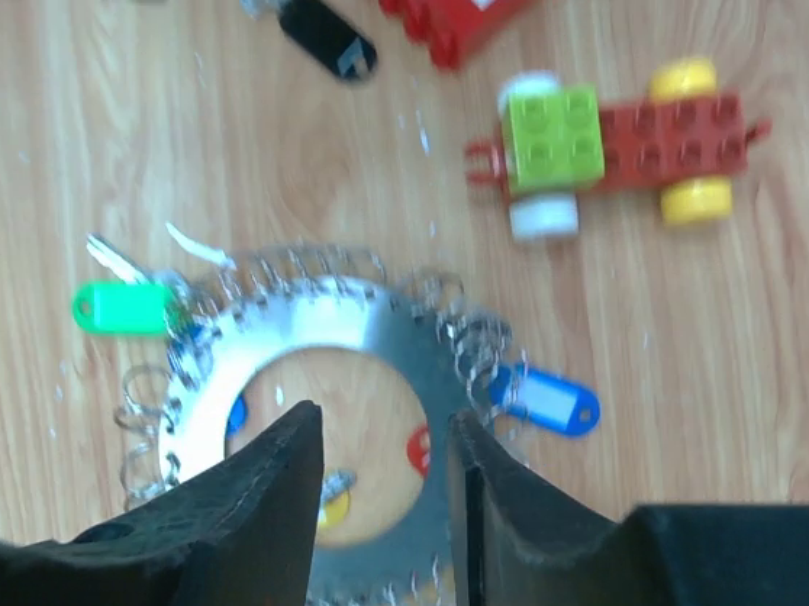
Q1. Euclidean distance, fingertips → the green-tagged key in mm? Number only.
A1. 163

